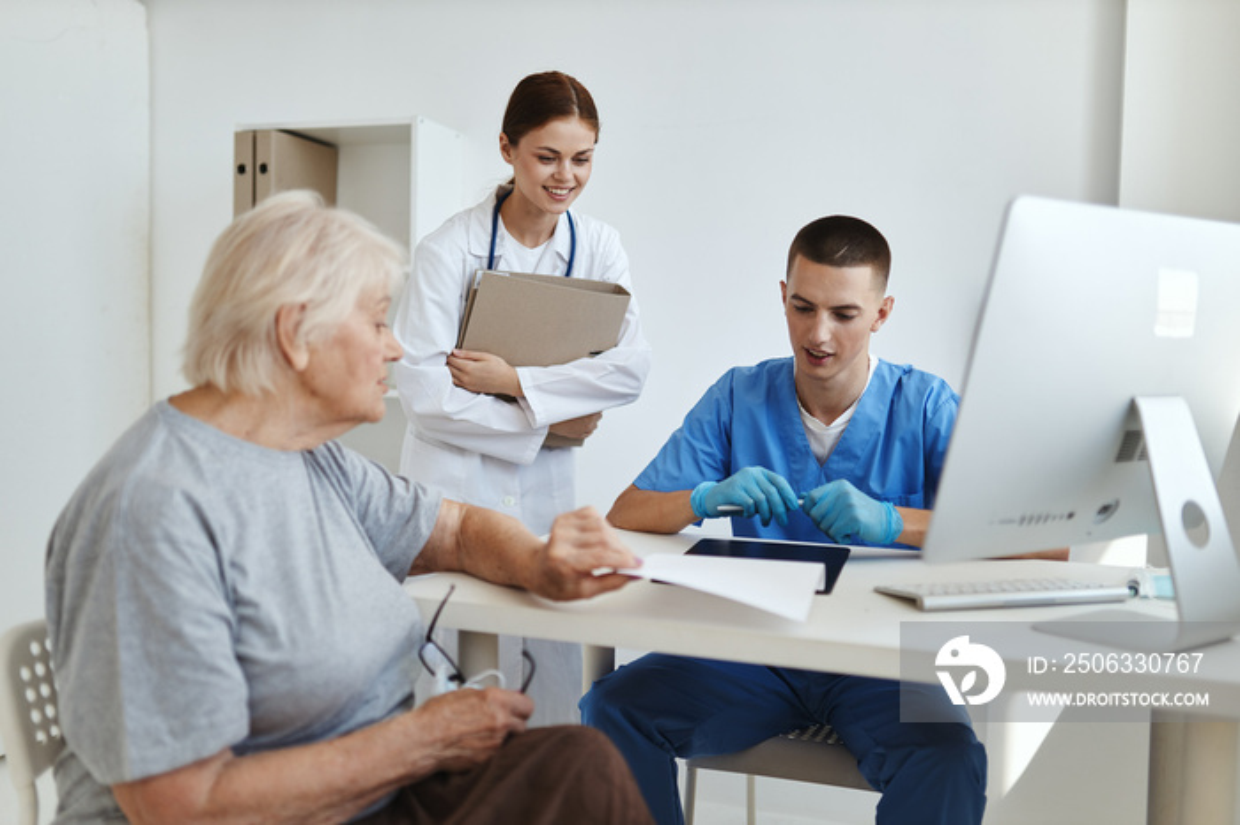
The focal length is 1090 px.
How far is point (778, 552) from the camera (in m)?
1.46
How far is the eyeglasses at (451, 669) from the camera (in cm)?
119.6
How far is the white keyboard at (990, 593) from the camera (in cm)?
121.2
